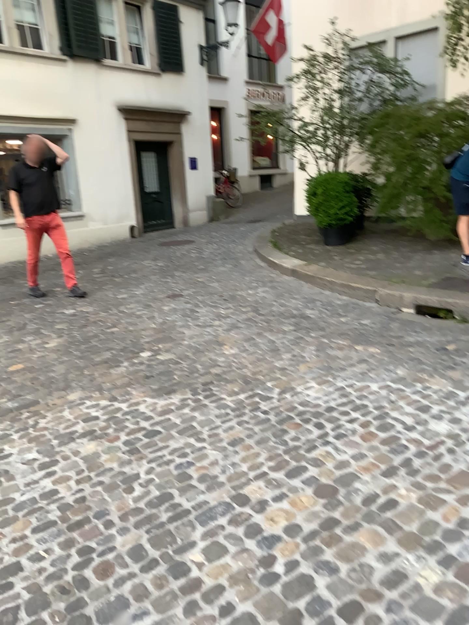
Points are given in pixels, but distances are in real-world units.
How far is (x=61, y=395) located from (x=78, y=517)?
4.45 feet

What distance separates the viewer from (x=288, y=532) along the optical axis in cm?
209

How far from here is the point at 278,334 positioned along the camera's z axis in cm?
441

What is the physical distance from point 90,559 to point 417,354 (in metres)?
2.64

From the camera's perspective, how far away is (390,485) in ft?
7.61

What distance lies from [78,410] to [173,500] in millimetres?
1193

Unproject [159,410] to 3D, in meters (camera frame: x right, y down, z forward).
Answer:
(-0.47, 0.61, 3.21)

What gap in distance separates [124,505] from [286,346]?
6.80 ft

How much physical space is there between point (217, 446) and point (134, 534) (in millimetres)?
717

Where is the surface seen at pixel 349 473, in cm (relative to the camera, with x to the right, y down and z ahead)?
(53, 76, 243)

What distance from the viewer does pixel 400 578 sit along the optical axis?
1832mm

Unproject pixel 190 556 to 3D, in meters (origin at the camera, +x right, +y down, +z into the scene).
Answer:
(-0.17, 0.95, 2.00)

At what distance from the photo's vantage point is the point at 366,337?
422 cm

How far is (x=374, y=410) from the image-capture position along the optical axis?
9.82 ft

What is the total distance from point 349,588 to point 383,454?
0.86 metres

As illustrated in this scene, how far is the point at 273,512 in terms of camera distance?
87.1 inches

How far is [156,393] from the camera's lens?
3447 millimetres

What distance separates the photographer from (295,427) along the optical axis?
9.47ft
